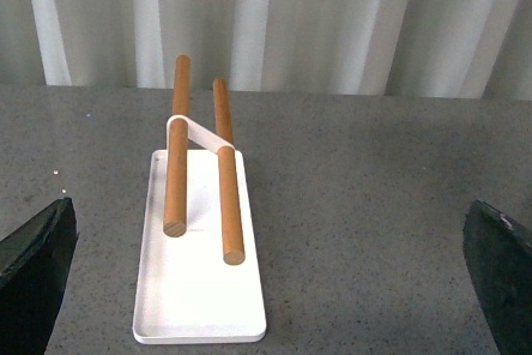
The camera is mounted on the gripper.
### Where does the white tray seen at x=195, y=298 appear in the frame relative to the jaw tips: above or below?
below

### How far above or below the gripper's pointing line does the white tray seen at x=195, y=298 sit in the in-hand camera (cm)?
26.4 down

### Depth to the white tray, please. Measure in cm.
40.4

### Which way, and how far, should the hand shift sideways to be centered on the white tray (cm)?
3.0 to the left

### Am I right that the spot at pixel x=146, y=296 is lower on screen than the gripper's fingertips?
yes

